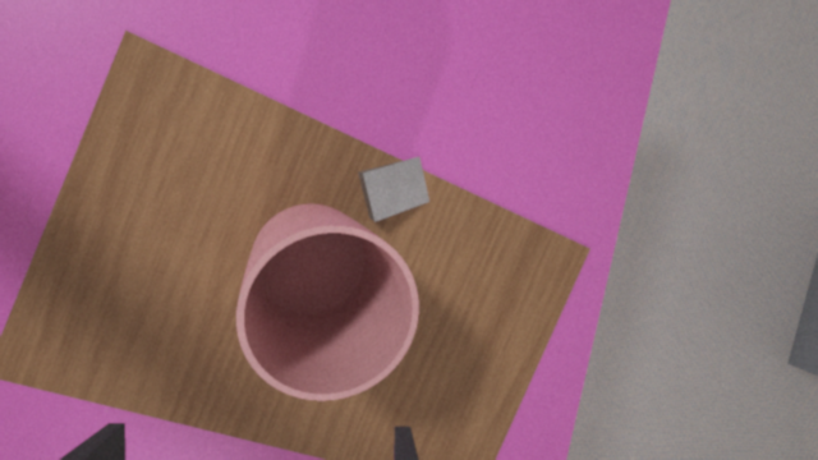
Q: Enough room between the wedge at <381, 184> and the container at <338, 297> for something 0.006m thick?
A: yes
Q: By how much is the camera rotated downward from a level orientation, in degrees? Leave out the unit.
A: 72
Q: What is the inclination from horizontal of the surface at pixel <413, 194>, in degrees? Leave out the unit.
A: 23
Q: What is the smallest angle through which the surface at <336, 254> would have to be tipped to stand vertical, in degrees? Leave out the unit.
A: 90
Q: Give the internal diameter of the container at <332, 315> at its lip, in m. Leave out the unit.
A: 0.097
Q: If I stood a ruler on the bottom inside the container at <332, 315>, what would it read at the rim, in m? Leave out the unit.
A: 0.143
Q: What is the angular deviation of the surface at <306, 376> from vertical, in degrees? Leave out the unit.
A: 1
